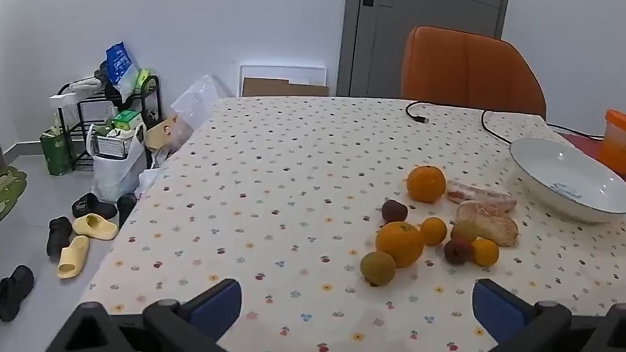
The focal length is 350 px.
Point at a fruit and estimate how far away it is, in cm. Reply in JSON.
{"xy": [400, 240], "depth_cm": 28.0}
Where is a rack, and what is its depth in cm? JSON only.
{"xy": [150, 88], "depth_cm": 157.4}
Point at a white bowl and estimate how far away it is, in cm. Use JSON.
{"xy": [558, 173], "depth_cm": 48.5}
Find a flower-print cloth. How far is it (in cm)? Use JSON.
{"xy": [273, 195], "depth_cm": 36.3}
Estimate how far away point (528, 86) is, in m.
0.887
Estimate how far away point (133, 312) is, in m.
0.210
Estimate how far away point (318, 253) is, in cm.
29.9
